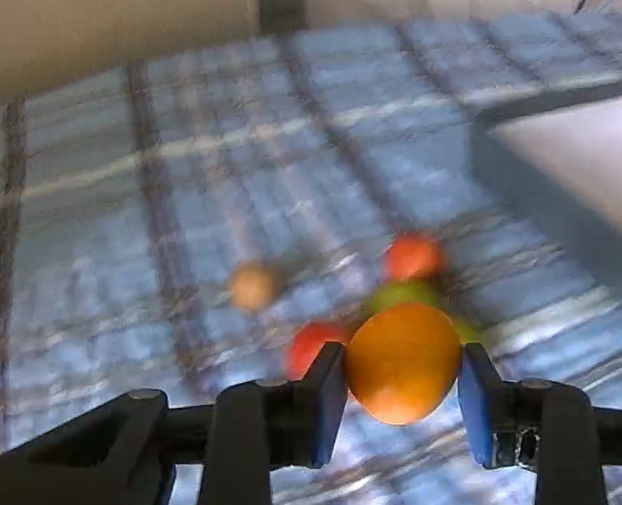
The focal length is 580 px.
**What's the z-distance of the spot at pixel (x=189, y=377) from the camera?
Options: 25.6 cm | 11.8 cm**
25.6 cm

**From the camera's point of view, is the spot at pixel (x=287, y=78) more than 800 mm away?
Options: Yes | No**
No

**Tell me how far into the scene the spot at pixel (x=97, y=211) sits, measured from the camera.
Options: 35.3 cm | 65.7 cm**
35.3 cm

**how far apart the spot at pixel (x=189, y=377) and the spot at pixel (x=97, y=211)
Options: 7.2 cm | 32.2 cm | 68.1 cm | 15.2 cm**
15.2 cm

